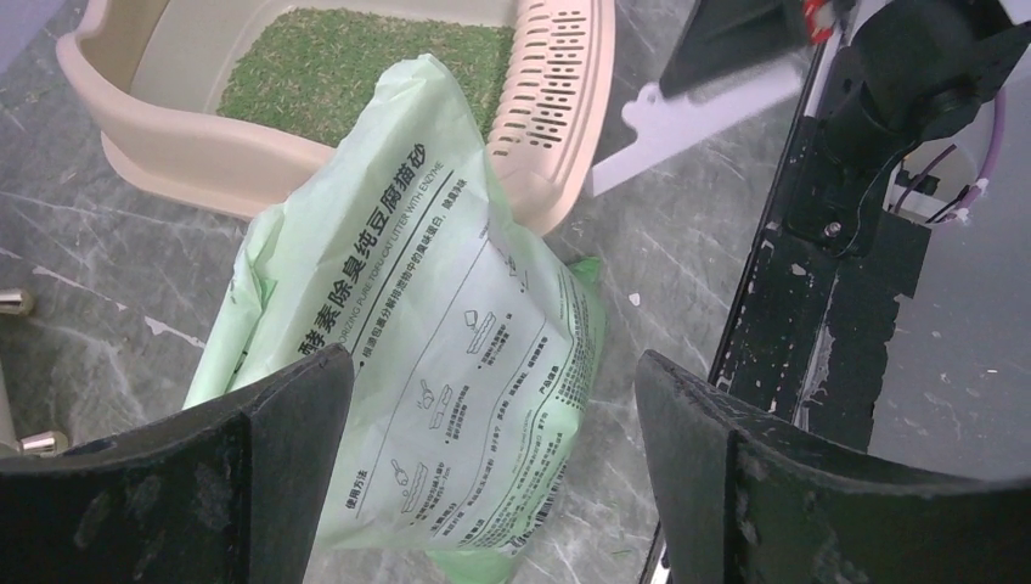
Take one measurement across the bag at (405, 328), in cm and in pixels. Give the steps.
True size ≈ 21.2 cm
Opposite edges: (268, 207), (565, 469)
Apparent size = sqrt((565 - 268)^2 + (469 - 207)^2) = 396 px
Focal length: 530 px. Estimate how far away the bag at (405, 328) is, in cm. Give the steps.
Distance from the camera = focal length * true size / apparent size = 530 * 21.2 / 396 = 28.4 cm
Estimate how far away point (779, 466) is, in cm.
6.9
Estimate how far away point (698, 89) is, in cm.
30.1
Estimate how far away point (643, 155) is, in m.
0.341
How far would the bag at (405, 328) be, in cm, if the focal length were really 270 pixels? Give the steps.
Distance from the camera = focal length * true size / apparent size = 270 * 21.2 / 396 = 14.5 cm
